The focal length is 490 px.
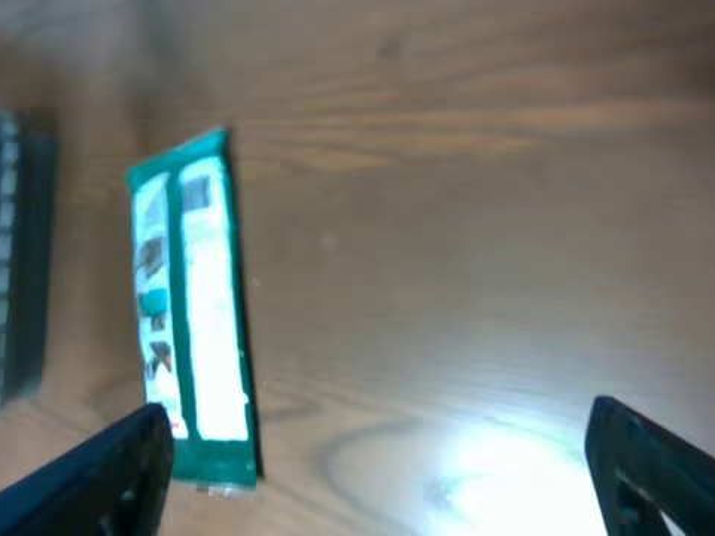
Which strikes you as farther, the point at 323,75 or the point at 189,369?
the point at 189,369

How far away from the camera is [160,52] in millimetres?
492

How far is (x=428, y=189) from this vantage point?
327mm

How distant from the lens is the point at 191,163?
17.23 inches

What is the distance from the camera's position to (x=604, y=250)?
26.8 centimetres

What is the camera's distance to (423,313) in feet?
1.068

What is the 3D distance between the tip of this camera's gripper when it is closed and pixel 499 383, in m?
0.222

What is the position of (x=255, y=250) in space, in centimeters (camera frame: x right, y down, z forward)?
(-8.5, -1.4, 41.0)

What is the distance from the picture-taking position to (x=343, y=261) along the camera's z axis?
0.362 m

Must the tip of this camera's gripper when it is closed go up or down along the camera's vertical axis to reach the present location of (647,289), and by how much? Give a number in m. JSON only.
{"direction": "up", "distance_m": 0.023}

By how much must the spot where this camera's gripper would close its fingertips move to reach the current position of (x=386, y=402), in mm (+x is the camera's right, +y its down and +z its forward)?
(18, 60, 243)

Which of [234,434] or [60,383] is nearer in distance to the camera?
[234,434]

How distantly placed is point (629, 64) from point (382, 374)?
0.803 feet

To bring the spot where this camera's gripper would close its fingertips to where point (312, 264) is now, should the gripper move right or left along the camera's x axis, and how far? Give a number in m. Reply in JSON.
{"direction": "left", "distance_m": 0.037}

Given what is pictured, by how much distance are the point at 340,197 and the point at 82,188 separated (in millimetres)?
358

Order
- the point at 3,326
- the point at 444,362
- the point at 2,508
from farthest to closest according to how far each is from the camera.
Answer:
the point at 3,326 > the point at 444,362 > the point at 2,508

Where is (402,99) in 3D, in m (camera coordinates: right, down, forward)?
(0.032, -0.120, 0.341)

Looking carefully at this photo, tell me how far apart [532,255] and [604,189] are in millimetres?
54

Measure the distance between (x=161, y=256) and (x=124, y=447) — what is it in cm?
39.7

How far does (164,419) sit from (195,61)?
0.447 meters

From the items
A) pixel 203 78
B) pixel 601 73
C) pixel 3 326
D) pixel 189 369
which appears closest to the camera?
pixel 601 73

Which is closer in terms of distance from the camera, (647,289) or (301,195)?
(647,289)

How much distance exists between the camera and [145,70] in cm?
50.5

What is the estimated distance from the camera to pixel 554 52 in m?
0.286

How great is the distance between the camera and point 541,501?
0.280 m

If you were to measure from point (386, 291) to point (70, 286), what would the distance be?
412 mm

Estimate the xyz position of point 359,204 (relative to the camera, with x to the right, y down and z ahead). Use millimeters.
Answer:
(2, -47, 356)
